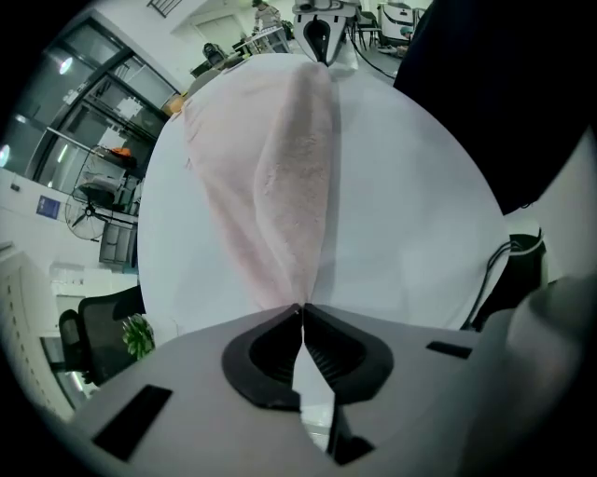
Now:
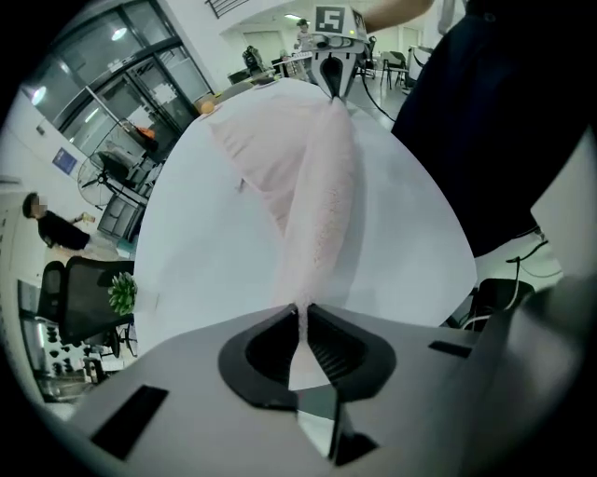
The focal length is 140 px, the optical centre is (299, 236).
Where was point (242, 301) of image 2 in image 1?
hidden
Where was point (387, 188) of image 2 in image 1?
[419, 158]
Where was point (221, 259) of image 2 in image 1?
[240, 278]
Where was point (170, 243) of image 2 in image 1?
[173, 267]
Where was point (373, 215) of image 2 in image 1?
[414, 193]
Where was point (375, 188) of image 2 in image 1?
[407, 160]
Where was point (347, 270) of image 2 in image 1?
[399, 265]
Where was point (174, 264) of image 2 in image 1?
[185, 291]
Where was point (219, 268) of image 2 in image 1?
[241, 290]
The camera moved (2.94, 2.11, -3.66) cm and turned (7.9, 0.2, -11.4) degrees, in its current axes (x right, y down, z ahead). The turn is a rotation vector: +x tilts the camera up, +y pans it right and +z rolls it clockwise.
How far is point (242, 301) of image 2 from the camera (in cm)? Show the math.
In image 1: hidden, so can't triangulate
Depth by eye ≈ 14.7 cm
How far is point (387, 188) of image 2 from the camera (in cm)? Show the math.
In image 1: (419, 158)
Lens distortion: too large to triangulate
Depth by eye ≈ 16.0 cm
